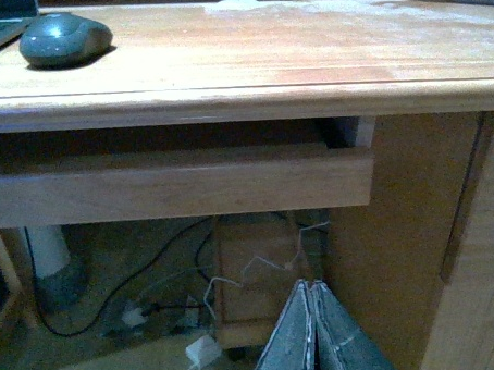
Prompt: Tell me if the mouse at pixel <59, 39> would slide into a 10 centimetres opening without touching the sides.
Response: Yes

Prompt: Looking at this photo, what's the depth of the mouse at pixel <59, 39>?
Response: Approx. 36.4 centimetres

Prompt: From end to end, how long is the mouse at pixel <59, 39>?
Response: Approx. 8.0 centimetres

